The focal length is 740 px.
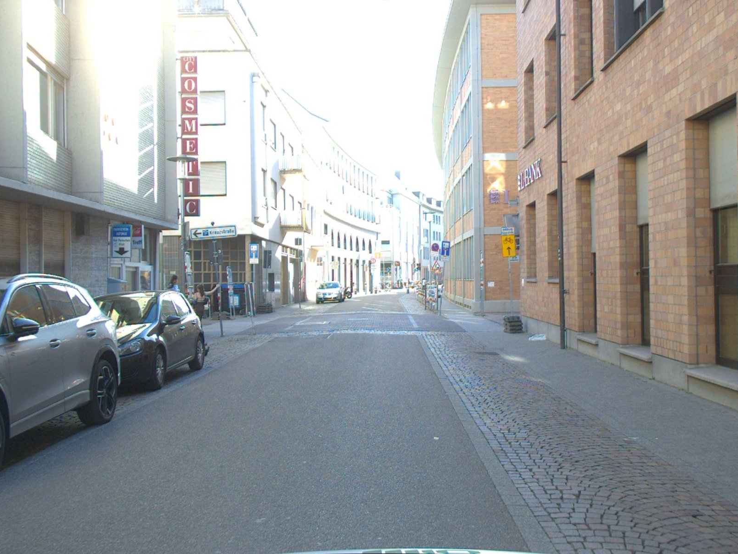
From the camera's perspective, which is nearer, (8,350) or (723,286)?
(8,350)

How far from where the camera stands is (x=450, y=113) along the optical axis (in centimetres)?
4704

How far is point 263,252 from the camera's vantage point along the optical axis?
37787mm

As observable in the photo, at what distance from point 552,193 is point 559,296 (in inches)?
103

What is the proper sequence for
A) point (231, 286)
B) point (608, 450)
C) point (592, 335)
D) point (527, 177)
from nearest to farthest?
point (608, 450) → point (592, 335) → point (527, 177) → point (231, 286)

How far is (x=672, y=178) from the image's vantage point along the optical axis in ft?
34.7

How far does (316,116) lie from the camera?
232 ft

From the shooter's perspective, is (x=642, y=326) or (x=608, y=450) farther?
(x=642, y=326)

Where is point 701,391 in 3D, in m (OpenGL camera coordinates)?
(4.36, -1.43, -9.70)

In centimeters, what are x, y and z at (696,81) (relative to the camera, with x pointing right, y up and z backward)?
(429, 243, -966)

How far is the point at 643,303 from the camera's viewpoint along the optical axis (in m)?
12.9

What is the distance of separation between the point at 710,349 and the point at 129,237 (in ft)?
42.1

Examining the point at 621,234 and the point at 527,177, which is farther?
the point at 527,177

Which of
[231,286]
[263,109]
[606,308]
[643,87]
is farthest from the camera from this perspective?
[263,109]

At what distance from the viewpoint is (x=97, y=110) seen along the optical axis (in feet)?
54.4

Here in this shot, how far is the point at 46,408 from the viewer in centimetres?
703

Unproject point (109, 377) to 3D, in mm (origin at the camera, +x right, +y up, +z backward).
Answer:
(-3020, -1108, -8711)

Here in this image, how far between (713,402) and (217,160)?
2854cm

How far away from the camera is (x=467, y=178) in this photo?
1494 inches

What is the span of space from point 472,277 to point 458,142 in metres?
8.84

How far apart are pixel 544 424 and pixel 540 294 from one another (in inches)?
487

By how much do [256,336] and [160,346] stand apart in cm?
1039

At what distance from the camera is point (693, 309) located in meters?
9.97
